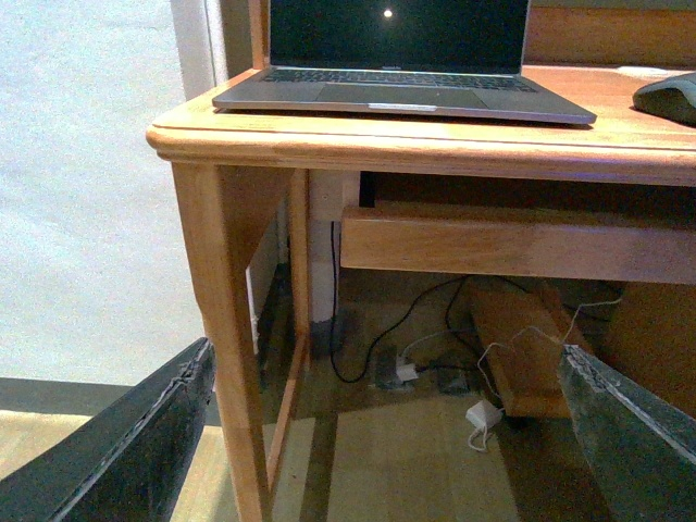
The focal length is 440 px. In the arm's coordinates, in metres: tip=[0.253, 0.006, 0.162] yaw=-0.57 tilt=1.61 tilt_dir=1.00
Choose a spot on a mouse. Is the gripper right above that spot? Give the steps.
Mouse: pixel (668, 98)
Where the gripper would land: (382, 394)
Gap right in the image ≈ 0.271 m
Gap up in the image ≈ 0.318 m
Image right, in the arm's axes = (cos(yaw), sin(yaw)) = (cos(-0.57), sin(-0.57)) = (0.842, -0.540)
Image up, in the arm's axes = (-sin(yaw), cos(yaw)) = (0.540, 0.842)
Move = gap right × image right + gap up × image up = 0.271 × (0.842, -0.540) + 0.318 × (0.540, 0.842) = (0.400, 0.121) m
New position = tip + move = (0.253, 0.006) + (0.400, 0.121) = (0.653, 0.127) m
Distance to move = √(0.400² + 0.121²) = 0.418 m
Lined up (within 0.02 m)? 0.418 ≥ 0.02, so no
